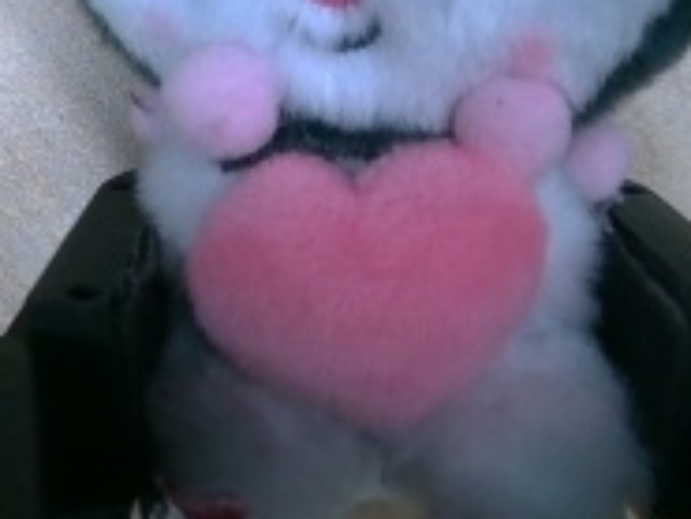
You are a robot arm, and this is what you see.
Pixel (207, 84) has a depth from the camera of six centimetres.
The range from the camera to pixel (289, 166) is six centimetres.
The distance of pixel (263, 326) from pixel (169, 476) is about two centimetres.
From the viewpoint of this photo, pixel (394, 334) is six centimetres away.
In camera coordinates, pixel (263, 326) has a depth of six centimetres.
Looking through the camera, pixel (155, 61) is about seven centimetres away.
